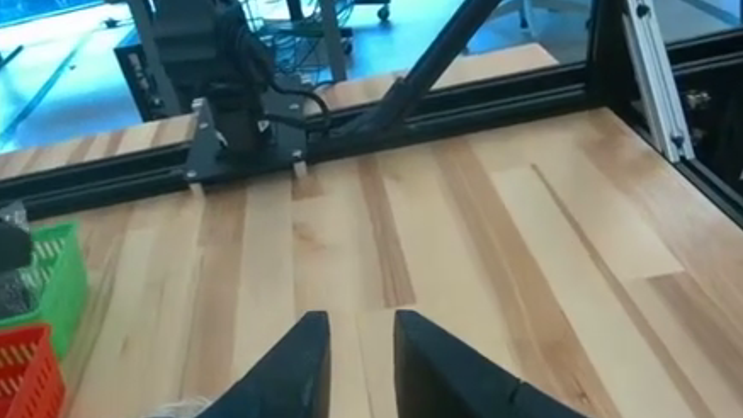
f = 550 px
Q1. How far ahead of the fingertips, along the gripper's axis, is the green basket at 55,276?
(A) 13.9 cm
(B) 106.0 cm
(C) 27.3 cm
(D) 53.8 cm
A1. C

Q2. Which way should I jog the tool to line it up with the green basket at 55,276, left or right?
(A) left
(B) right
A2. A

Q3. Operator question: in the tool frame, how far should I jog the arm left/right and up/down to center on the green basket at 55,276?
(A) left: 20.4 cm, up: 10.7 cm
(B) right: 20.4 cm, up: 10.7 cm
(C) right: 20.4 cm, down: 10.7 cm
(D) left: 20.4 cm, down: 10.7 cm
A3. D

